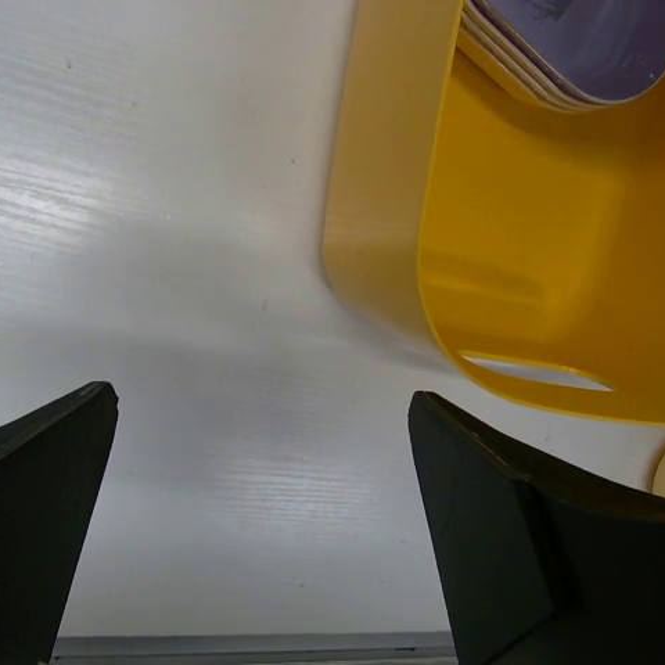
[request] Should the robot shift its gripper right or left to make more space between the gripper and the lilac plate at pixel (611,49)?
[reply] left
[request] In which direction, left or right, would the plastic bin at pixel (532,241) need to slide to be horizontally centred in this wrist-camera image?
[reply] left
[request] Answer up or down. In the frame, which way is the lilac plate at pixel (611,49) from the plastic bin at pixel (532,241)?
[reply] up
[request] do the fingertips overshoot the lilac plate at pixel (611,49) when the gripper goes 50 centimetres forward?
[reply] yes
